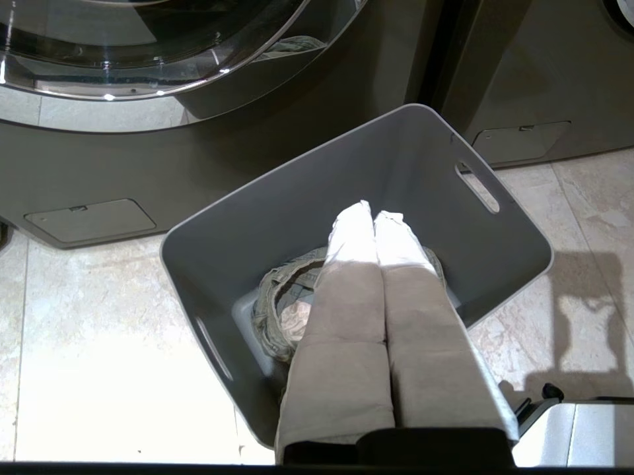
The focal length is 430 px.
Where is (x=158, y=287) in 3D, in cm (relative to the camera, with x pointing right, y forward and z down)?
(-27.7, 74.9, 8.8)

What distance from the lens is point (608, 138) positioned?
0.77 m

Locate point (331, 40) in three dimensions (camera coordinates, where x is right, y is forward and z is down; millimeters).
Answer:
(15, 473, -218)

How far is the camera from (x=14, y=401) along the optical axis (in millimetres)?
681

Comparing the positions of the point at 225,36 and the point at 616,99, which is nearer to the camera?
the point at 225,36

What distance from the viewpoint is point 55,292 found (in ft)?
2.46

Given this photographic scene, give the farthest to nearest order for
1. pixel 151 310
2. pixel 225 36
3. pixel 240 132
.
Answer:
pixel 151 310 → pixel 240 132 → pixel 225 36

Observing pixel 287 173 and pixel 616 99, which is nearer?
pixel 287 173

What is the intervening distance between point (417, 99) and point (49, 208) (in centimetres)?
57.1

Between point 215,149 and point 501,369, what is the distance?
0.56 metres

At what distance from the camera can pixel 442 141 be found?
0.53 m

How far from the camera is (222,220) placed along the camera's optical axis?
0.50 meters

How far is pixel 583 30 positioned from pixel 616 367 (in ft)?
1.72

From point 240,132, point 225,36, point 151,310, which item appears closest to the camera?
point 225,36

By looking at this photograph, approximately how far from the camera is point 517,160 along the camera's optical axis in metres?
0.79

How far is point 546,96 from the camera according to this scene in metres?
0.62

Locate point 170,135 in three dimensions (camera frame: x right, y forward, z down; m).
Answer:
(-0.185, 0.548, -0.129)

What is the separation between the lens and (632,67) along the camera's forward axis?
0.59 metres

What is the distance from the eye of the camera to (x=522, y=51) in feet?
1.76

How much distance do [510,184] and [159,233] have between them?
2.181 ft

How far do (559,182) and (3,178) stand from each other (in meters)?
0.91

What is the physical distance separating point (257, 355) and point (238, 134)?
0.34 metres
